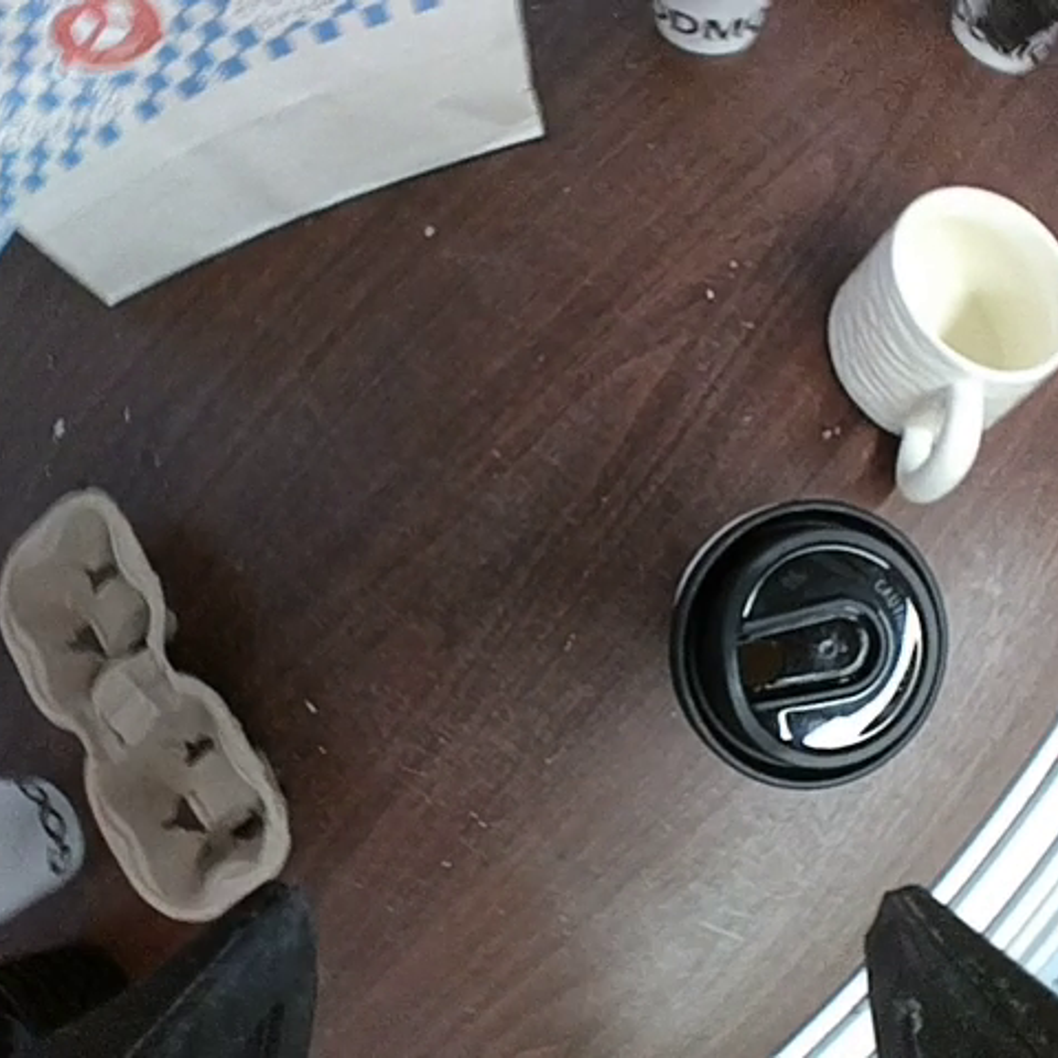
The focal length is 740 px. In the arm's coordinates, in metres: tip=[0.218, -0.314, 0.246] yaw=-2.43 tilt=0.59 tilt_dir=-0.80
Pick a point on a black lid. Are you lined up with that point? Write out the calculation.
Black lid: at (810, 644)
Spot straight below the gripper: (615, 753)
Offset right in the picture ≈ 0.058 m
Offset up in the picture ≈ 0.044 m
Picture right, in the arm's axes = (cos(yaw), sin(yaw)) = (cos(-2.43), sin(-2.43)) = (-0.757, -0.653)
Picture up, in the arm's axes = (-sin(yaw), cos(yaw)) = (0.653, -0.757)
Move = offset right × picture right + offset up × picture up = 0.058 × (-0.757, -0.653) + 0.044 × (0.653, -0.757) = (-0.015, -0.071) m
Target = tip + move = (0.218, -0.314) + (-0.015, -0.071) = (0.203, -0.385) m
Distance to move = √((-0.015)² + (-0.071)²) = 0.073 m
Lined up (within 0.02 m)? 0.073 ≥ 0.02, so no
